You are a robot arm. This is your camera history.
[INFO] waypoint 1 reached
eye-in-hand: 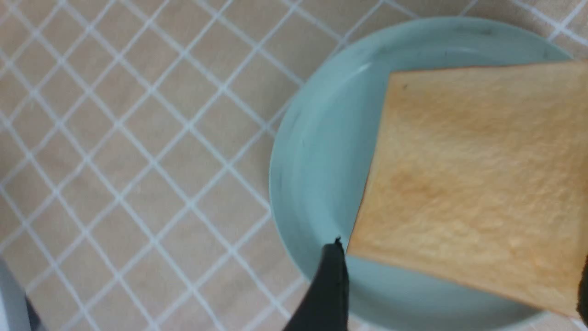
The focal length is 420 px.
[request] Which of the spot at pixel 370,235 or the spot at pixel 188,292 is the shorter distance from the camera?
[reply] Looks like the spot at pixel 370,235.
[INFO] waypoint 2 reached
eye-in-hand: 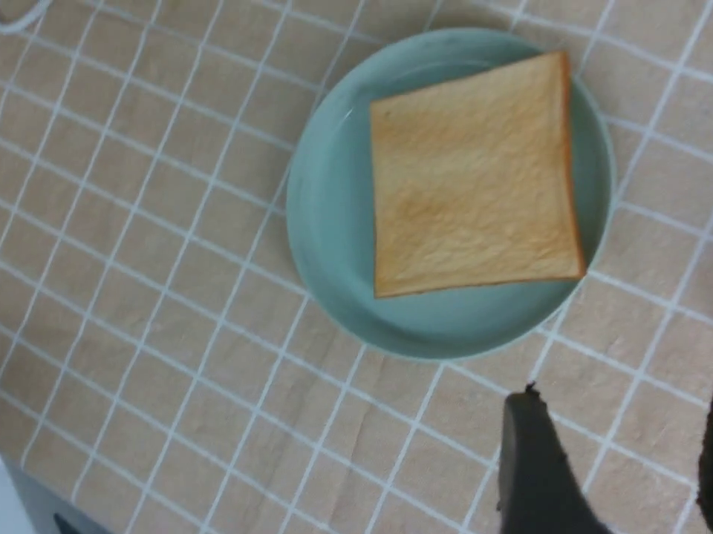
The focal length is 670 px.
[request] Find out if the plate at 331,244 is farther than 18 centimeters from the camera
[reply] Yes
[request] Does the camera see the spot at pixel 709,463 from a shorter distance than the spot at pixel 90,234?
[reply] Yes
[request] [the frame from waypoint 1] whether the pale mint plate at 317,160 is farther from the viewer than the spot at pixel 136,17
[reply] No
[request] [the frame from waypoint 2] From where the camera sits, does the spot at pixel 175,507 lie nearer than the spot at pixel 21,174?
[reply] Yes
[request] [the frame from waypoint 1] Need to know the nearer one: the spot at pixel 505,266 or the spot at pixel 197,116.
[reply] The spot at pixel 505,266 is nearer.
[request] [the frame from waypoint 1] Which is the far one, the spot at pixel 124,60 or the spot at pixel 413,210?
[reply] The spot at pixel 124,60, it's more distant.
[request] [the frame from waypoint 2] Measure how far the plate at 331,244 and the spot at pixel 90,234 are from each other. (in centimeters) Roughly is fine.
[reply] Around 19 centimeters, point to point.
